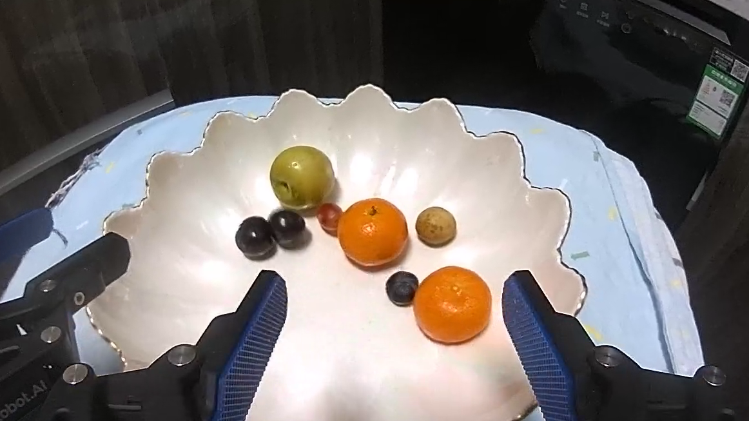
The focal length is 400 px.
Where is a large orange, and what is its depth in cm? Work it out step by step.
Position in the image: (372, 225)
Edge pixels: (338, 240), (406, 225)
Size in pixels = sqrt((406 - 338)**2 + (240 - 225)**2) = 70 px
True size ~ 4.5 cm
Depth = focal length * true size / size in pixels = 400 * 4.5 / 70 = 25.7 cm
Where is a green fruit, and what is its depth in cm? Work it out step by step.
Position in the image: (300, 173)
Edge pixels: (295, 145), (308, 207)
Size in pixels = sqrt((308 - 295)**2 + (207 - 145)**2) = 63 px
True size ~ 4.5 cm
Depth = focal length * true size / size in pixels = 400 * 4.5 / 63 = 28.6 cm
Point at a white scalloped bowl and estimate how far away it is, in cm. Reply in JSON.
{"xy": [358, 403], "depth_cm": 18.7}
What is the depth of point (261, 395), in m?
0.188
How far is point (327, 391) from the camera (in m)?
0.193
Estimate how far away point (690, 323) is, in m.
0.208
